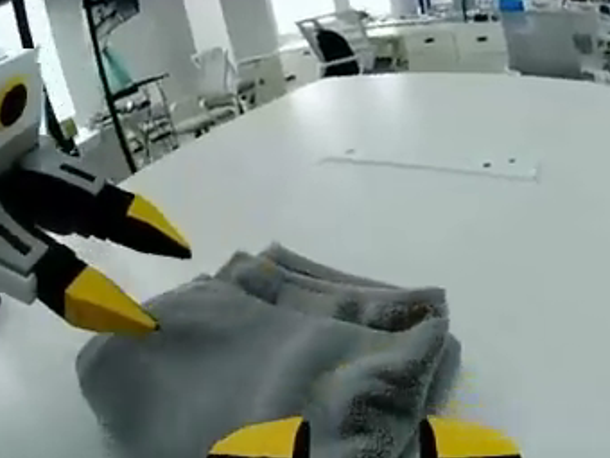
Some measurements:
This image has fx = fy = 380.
Find the depth of pixel (381, 167). In centimetres, please. Digits only.
Answer: 46.7
How far away from the viewer does pixel (490, 0) sit (centimetres)? Digits only.
Answer: 444.4
How much distance separates the camera from pixel (366, 162) (centimetres)? Digits only.
Answer: 49.0
